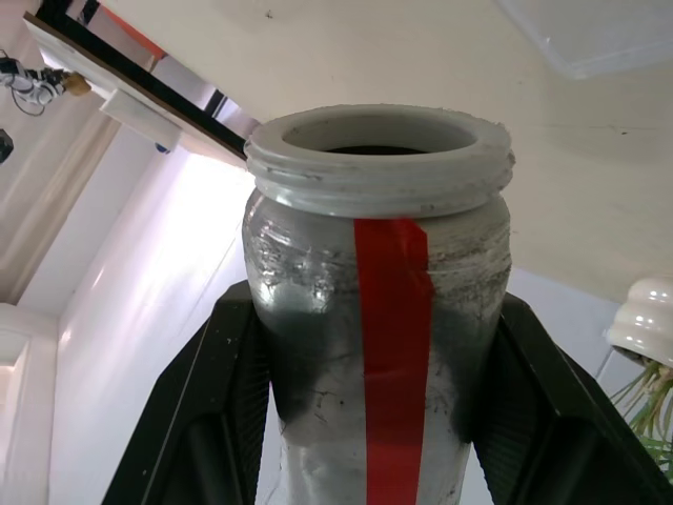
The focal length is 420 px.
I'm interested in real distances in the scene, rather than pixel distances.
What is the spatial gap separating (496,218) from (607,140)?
0.265 metres

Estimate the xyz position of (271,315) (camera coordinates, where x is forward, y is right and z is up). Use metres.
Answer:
(0.068, -0.011, -0.010)

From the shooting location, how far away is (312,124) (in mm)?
72

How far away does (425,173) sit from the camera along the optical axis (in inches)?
2.18

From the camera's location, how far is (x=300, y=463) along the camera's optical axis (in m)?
0.081

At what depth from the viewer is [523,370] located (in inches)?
2.50

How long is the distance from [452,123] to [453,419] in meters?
0.051

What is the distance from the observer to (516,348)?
6.7 cm

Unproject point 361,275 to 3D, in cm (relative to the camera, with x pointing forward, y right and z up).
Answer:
(5.8, 0.3, -0.3)

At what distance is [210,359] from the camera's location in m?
0.064

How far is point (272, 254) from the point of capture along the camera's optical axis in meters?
0.063

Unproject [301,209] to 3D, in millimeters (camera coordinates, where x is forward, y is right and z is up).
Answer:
(60, -5, 6)

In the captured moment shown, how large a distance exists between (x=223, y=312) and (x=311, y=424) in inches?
1.00

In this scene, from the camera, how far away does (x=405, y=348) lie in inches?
2.43

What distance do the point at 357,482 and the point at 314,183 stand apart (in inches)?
2.23

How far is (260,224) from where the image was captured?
6.5cm

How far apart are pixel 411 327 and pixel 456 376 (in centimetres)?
1.4
